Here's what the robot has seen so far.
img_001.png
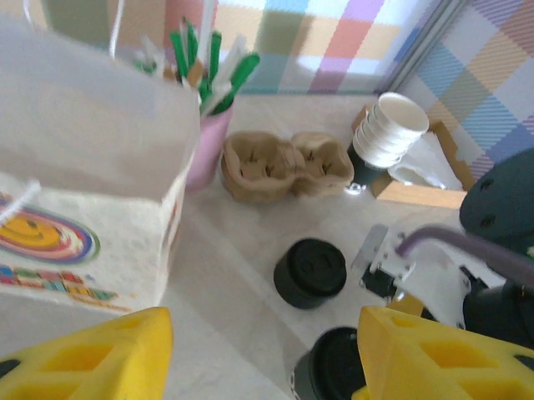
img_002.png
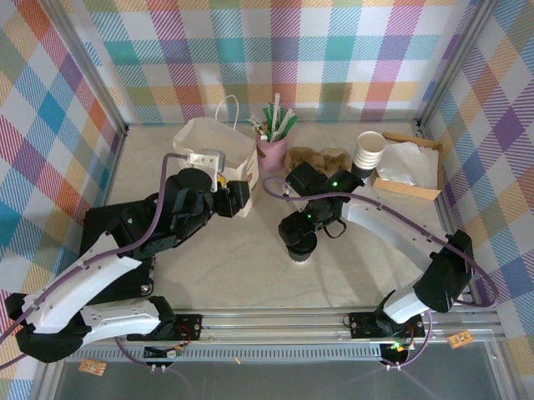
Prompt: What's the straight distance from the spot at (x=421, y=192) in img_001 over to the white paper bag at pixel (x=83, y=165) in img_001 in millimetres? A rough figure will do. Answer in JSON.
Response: {"result_mm": 566}

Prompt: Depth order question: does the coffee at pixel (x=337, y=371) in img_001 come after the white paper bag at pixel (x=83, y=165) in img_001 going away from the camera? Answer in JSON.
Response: {"result": false}

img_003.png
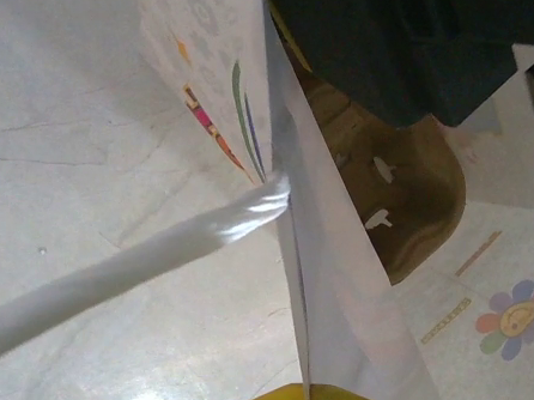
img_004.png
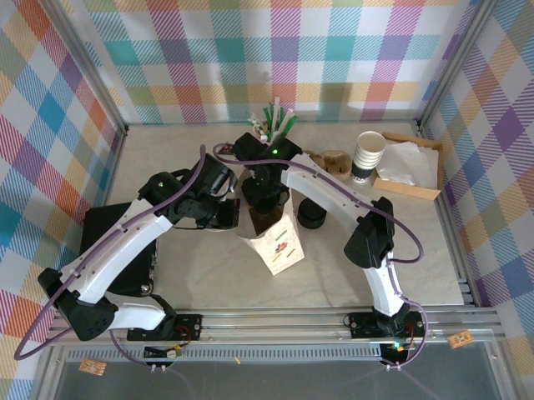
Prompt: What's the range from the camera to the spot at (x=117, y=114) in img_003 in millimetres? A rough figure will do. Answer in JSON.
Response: {"result_mm": 297}

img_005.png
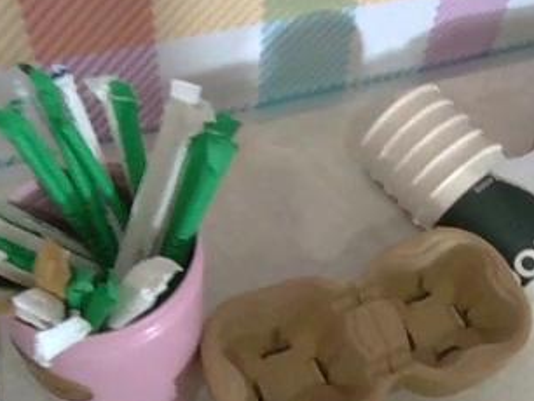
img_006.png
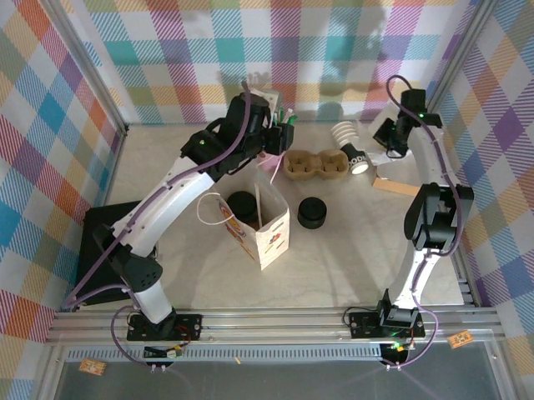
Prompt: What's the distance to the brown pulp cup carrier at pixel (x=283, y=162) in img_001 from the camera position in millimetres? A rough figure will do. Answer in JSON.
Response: {"result_mm": 515}

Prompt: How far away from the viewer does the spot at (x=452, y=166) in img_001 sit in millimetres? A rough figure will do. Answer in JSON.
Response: {"result_mm": 723}

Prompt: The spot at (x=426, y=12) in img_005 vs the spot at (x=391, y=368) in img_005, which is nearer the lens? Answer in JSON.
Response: {"result": "spot at (x=391, y=368) in img_005"}

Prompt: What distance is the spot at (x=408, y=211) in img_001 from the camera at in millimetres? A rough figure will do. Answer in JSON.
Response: {"result_mm": 642}

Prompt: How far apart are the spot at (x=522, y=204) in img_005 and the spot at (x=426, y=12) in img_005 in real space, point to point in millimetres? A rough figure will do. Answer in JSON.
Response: {"result_mm": 234}

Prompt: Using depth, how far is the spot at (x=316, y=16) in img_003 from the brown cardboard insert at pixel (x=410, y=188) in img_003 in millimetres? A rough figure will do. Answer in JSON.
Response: {"result_mm": 213}

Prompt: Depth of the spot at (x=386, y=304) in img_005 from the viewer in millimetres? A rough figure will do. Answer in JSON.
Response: {"result_mm": 436}

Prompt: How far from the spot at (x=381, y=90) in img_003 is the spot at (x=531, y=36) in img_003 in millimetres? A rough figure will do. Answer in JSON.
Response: {"result_mm": 35}

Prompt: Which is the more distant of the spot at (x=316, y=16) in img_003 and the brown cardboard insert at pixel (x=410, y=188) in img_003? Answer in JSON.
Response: {"result": "brown cardboard insert at pixel (x=410, y=188) in img_003"}

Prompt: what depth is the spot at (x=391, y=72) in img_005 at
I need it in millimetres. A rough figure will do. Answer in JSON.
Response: {"result_mm": 683}

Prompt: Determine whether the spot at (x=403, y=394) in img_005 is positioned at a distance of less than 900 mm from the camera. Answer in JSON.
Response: {"result": true}

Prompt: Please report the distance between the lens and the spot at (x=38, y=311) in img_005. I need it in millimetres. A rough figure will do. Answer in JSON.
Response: {"result_mm": 272}

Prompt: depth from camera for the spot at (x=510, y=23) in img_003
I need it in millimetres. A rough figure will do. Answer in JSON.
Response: {"result_mm": 68}

